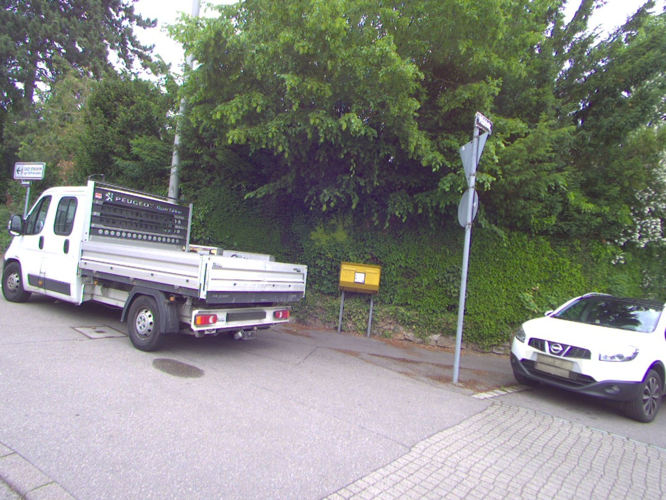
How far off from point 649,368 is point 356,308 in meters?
5.09

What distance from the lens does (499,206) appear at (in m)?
8.56

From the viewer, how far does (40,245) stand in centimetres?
691

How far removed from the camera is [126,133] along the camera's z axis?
10316mm

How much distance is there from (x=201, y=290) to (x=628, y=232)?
10149 millimetres

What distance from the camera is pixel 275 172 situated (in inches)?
334

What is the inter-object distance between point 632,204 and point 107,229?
11.5 meters

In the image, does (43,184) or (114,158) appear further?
(43,184)

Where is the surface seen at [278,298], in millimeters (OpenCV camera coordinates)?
(-802, 697, 6023)

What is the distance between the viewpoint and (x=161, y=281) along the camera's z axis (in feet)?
16.9

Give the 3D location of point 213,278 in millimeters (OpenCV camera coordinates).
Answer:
(-1420, 329, 4824)

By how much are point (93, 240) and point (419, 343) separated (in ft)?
21.8

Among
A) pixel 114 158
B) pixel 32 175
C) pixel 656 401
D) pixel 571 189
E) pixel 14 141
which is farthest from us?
pixel 14 141

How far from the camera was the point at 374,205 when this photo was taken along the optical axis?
882cm

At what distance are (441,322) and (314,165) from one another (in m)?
4.23

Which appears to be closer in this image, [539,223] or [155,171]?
[539,223]

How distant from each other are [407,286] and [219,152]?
5.05m

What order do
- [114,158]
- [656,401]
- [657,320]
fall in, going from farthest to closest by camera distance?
[114,158]
[657,320]
[656,401]

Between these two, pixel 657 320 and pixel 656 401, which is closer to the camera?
pixel 656 401

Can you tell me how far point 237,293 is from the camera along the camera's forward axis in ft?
17.1

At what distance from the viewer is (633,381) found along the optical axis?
207 inches

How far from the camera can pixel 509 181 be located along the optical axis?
749cm

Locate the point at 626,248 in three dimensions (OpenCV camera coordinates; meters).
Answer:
(7.15, -0.02, 10.25)
